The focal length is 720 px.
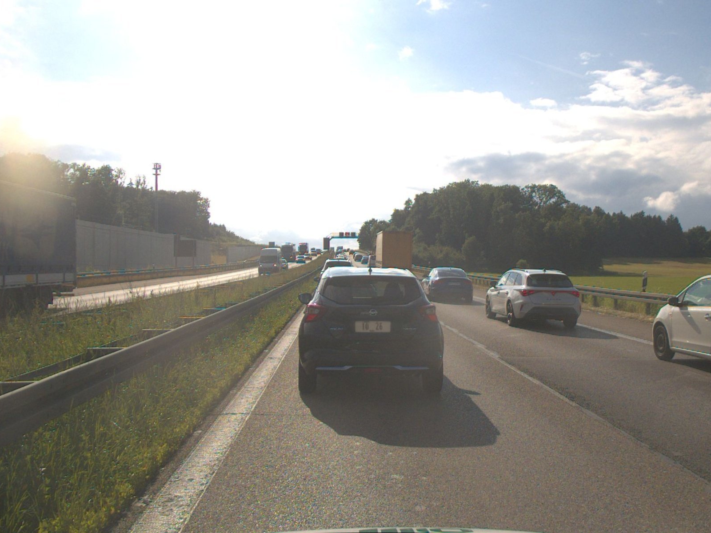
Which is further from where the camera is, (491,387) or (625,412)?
(491,387)

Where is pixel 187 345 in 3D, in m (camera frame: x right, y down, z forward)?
(-2.14, 0.96, 9.22)

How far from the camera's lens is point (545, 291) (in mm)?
17660

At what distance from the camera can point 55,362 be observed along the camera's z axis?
691 cm

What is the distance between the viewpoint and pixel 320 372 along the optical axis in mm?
8026

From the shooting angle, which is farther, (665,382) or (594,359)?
(594,359)

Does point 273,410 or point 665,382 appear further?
point 665,382

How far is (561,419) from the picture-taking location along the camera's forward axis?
282 inches

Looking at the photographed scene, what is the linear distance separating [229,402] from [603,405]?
13.5ft

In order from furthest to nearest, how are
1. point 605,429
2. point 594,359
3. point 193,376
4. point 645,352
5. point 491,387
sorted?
point 645,352, point 594,359, point 491,387, point 193,376, point 605,429

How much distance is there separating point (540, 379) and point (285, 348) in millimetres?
5114

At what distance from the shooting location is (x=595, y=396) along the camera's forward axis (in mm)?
8414

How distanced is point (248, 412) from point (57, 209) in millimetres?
21382

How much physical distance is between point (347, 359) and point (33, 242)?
19329 millimetres

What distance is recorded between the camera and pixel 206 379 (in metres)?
8.63

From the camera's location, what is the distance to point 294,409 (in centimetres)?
773

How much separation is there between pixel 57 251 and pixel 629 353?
20.7 m

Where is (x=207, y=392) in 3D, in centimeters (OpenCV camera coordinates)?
(-166, 135, 814)

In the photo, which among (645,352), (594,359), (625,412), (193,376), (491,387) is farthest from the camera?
(645,352)

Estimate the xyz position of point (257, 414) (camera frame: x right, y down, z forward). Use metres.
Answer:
(-1.00, 1.45, 7.40)

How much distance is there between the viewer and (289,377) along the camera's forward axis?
9.82 meters

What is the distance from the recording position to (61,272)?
26.7m

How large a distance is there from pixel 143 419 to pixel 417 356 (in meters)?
3.15
